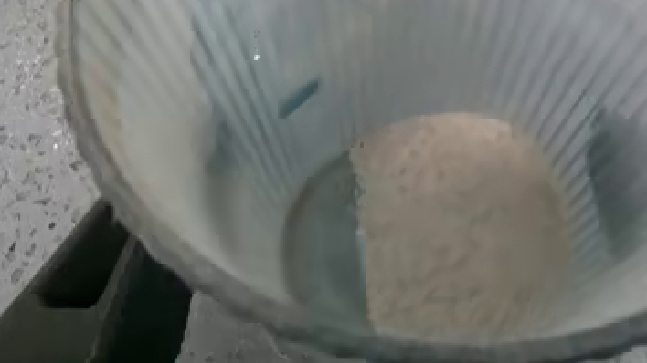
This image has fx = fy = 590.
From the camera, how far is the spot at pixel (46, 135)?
18.5 cm
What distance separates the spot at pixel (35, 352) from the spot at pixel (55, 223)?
10.9 cm
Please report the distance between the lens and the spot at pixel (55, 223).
17.2 cm
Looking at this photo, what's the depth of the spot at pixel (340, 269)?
15.1 cm
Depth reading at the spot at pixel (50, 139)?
18.5 cm
